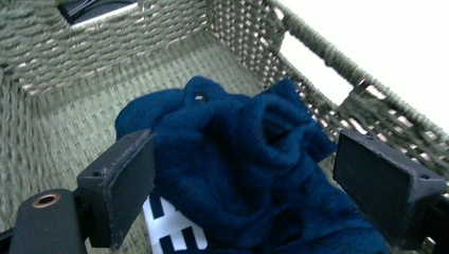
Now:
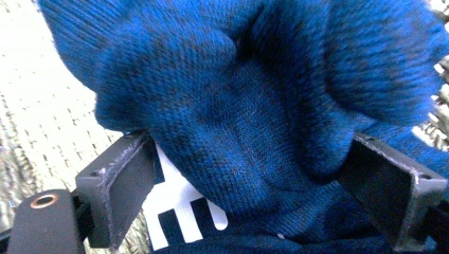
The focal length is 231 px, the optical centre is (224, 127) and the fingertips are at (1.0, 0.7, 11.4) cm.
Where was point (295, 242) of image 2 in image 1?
[253, 250]
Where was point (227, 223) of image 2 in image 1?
[206, 245]
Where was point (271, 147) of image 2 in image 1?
[228, 188]
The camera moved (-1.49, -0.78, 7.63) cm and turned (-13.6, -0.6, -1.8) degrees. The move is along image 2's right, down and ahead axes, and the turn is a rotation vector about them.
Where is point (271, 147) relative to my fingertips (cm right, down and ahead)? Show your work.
Same point in image 1: (228, 188)
Lens distortion: small
With the camera's turn undone = (228, 188) rotated by (13.6, 0.6, 1.8) degrees = (229, 132)
Disparity in x = 229 − 271 = -42 px
Pixels from centre = 229 − 224 = 5 px
Depth = (focal length × move right − pixels from centre × move ahead) / disparity = (231 × (-1.49) − 5 × 7.63) / (-42) = (-344.19 − 38.15) / (-42) = -382.34 / (-42) = 9.1 cm
Right of the camera = (x − centre x) × depth / focal length = (271 − 224) × 9.1 / 231 = 1.9 cm
Down from the camera = (y − centre y) × depth / focal length = (147 − 127) × 9.1 / 231 = 0.8 cm
From the fingertips = (right, down, depth) − fingertips = (1.9, 0.8, 9.1) − (1.0, 0.7, 11.4) = (0.9, 0.1, -2.3) cm
Would closing now pinch that exact spot? yes
